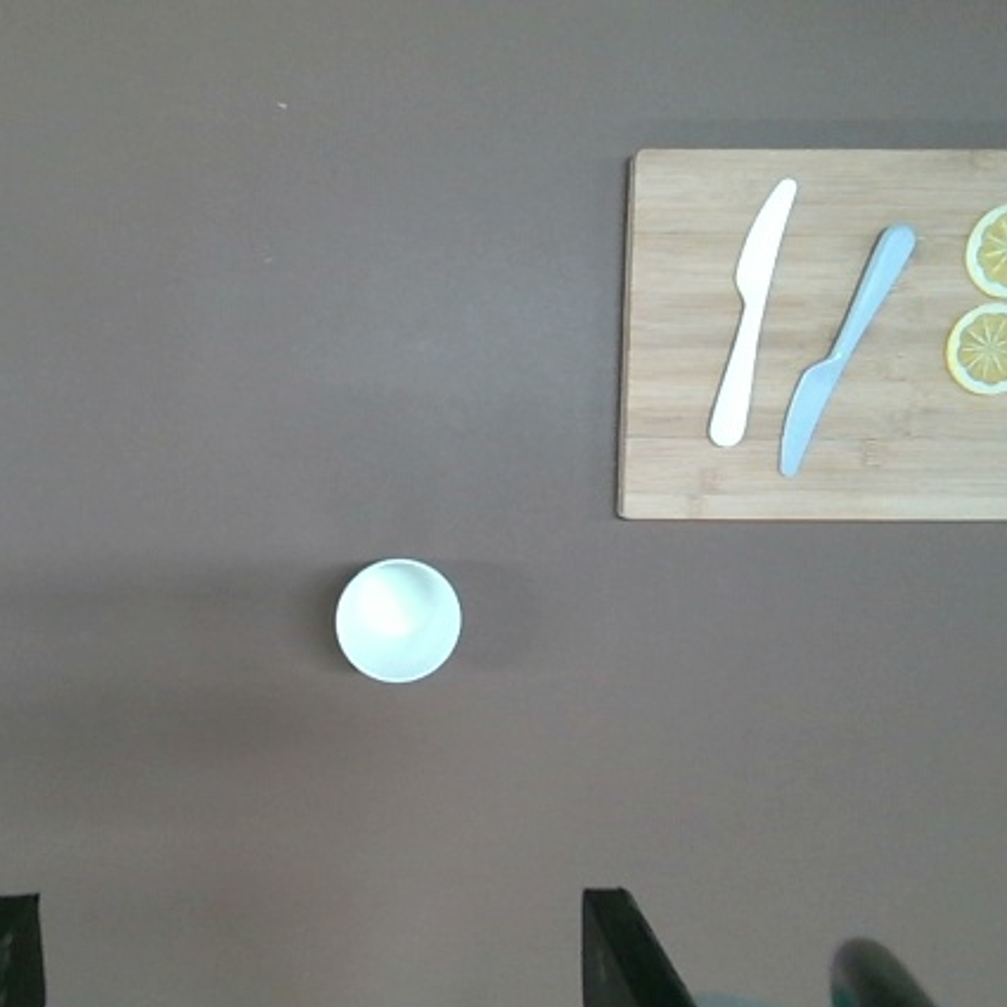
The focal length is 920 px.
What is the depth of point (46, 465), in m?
0.630
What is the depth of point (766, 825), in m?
0.664
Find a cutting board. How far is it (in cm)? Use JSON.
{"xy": [913, 449], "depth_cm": 61.8}
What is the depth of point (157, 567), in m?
0.640
